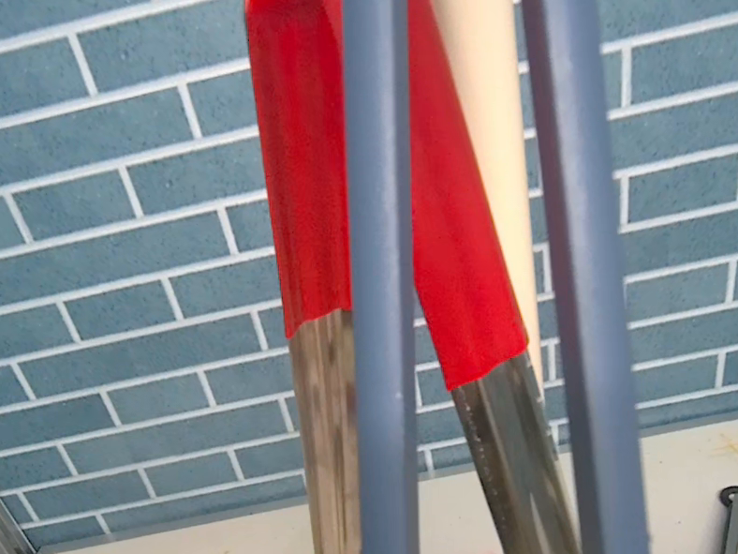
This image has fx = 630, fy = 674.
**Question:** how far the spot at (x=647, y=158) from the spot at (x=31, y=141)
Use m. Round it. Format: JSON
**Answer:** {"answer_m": 0.46}

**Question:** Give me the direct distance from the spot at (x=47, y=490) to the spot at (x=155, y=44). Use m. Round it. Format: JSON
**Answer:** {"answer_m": 0.40}

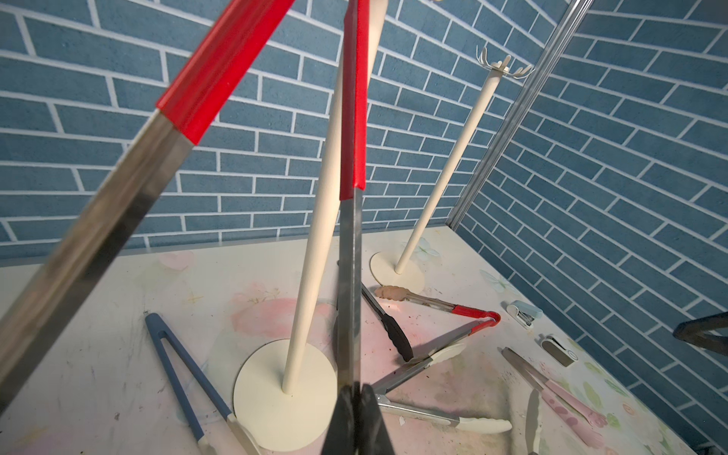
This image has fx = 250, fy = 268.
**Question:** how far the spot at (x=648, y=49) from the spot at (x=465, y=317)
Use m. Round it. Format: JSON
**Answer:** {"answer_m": 0.66}

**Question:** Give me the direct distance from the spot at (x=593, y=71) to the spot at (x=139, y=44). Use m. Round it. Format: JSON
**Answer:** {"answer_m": 0.90}

